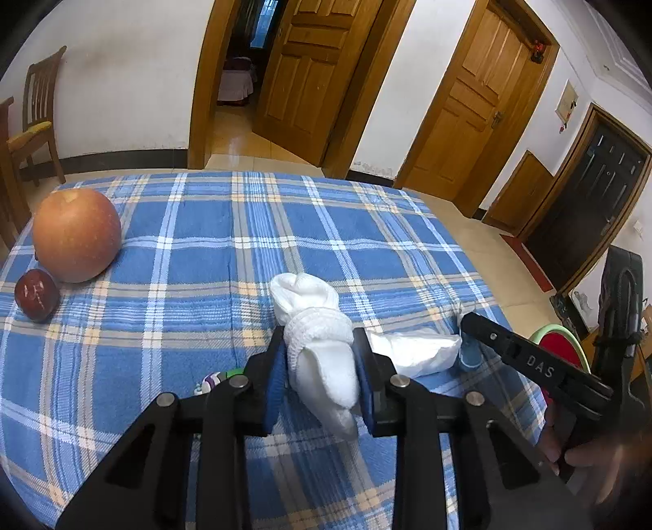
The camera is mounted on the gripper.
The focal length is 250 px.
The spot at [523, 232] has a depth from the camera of 219.0 centimeters.
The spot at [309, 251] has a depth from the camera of 21.2 centimeters.
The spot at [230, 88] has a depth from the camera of 226.2 centimeters.
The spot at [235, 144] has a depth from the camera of 165.4 centimeters.
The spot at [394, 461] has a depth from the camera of 11.2 centimeters.
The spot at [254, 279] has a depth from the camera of 17.6 centimeters.
